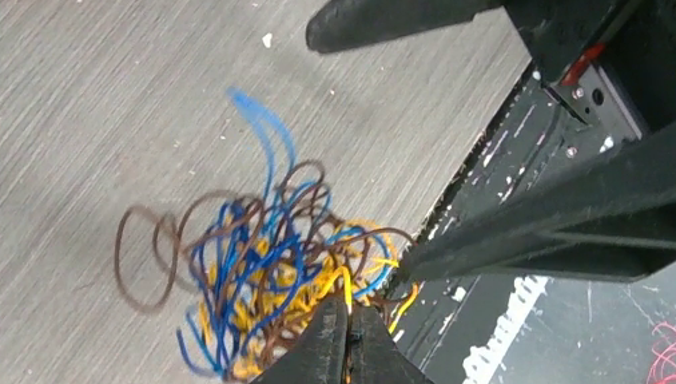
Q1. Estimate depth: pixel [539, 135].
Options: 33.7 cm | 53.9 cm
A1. 53.9 cm

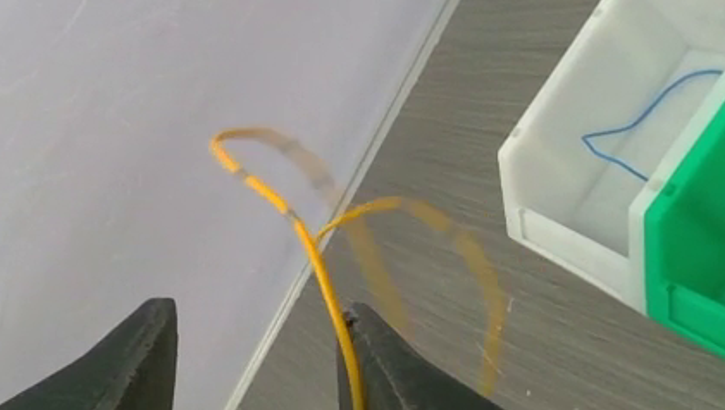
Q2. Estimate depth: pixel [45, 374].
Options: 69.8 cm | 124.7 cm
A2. 69.8 cm

